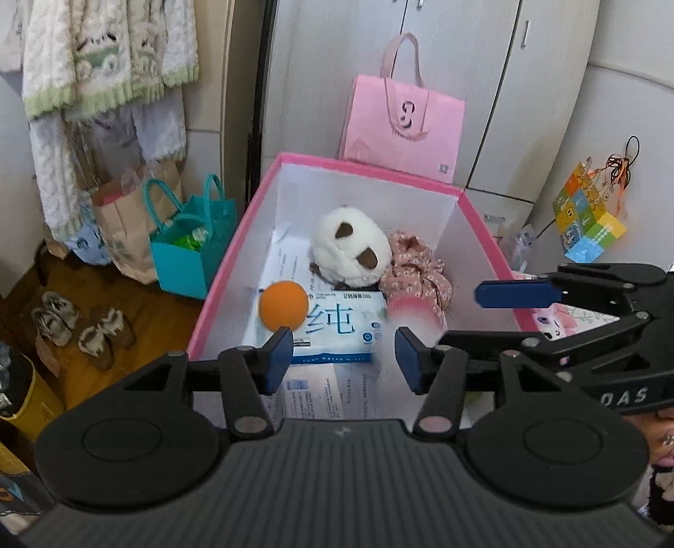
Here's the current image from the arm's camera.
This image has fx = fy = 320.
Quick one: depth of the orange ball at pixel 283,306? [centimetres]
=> That's 23.6 centimetres.
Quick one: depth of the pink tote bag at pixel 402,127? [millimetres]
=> 781 millimetres from the camera.
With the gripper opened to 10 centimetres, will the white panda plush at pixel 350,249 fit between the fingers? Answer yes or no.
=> yes
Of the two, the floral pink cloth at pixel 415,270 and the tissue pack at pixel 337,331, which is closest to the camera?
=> The tissue pack is the nearer one.
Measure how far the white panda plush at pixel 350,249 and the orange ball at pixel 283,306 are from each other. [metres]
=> About 0.088 metres.
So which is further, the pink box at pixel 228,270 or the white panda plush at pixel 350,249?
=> I think the white panda plush.
